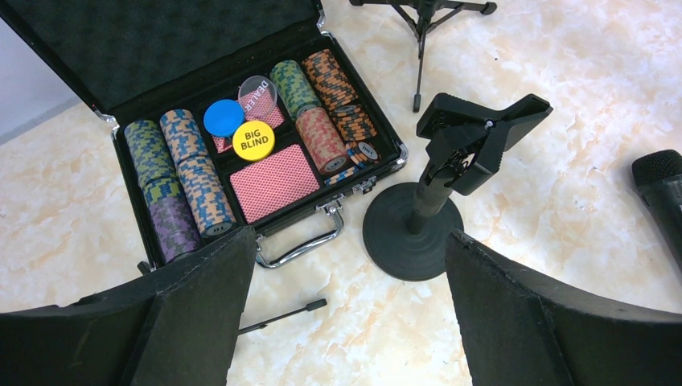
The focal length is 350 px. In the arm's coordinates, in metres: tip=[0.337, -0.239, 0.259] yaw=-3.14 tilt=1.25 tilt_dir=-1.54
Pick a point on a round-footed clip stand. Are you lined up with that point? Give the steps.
Round-footed clip stand: at (408, 255)
Going straight down, the gripper lands at: (364, 293)
Error right in the image ≈ 0.047 m
Error up in the image ≈ 0.037 m
Image right, in the arm's axes = (cos(yaw), sin(yaw)) = (cos(-3.14), sin(-3.14)) = (-1.000, -0.002)
Image up, in the arm's axes = (-sin(yaw), cos(yaw)) = (0.002, -1.000)
Move = error right × image right + error up × image up = 0.047 × (-1.000, -0.002) + 0.037 × (0.002, -1.000) = (-0.047, -0.037) m
Target = tip + move = (0.337, -0.239) + (-0.047, -0.037) = (0.290, -0.276) m
Length of the move = √((-0.047)² + (-0.037)²) = 0.060 m
Lined up (within 0.02 m)? 0.060 ≥ 0.02, so no
